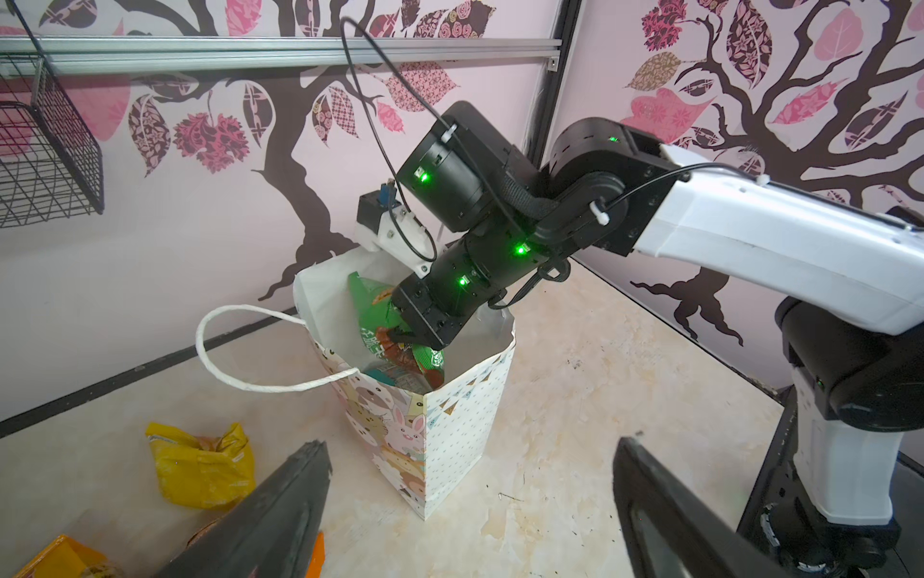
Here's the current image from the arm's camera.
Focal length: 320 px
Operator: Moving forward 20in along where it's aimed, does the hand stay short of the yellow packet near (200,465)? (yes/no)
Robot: No
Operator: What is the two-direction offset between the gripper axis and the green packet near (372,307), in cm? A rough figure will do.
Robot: The sideways and vertical offset from the gripper's axis to the green packet near (372,307) is 10cm to the left and 10cm down.
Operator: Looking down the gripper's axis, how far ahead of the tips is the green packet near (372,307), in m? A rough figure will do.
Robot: Something like 0.24m.
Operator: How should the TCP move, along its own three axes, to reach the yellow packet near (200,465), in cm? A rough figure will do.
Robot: In the gripper frame, the offset from the fingertips to the yellow packet near (200,465) is 30cm to the left, 26cm down and 18cm forward.
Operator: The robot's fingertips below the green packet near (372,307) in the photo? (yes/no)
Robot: Yes.
